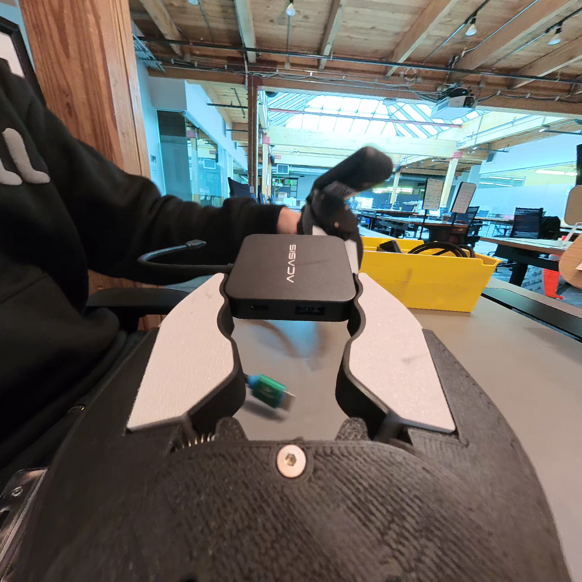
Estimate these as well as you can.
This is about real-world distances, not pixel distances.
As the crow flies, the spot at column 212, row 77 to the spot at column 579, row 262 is 19 feet.
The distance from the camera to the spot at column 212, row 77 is 15 feet.
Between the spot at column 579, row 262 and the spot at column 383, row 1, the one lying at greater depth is the spot at column 383, row 1.
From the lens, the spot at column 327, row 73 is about 15 feet away.
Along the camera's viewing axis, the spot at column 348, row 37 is 13 feet out.
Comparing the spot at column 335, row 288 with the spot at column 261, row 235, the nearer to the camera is the spot at column 335, row 288.
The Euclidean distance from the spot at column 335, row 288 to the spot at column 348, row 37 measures 19 feet.
